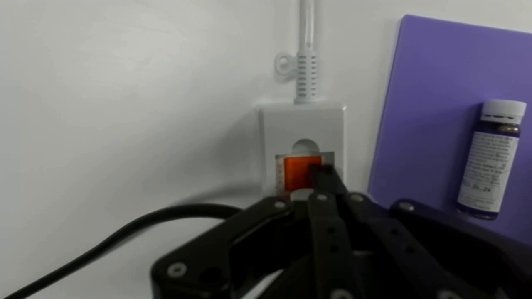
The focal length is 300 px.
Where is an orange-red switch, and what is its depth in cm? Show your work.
Pixel: (296, 163)
Opposite edges: (302, 156), (303, 188)
Apparent size = √((303 − 302)² + (188 − 156)²) = 32 px
Real size ≈ 1.8 cm
Distance = focal length × real size / apparent size = 300 × 1.8 / 32 = 16.9 cm
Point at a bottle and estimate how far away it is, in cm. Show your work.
Pixel: (497, 130)
Opposite edges: (476, 217), (505, 100)
Apparent size = √((505 − 476)² + (217 − 100)²) = 121 px
Real size ≈ 7.8 cm
Distance = focal length × real size / apparent size = 300 × 7.8 / 121 = 19.3 cm
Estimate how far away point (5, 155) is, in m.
0.20
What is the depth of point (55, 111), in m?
0.19
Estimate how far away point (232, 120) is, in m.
0.20
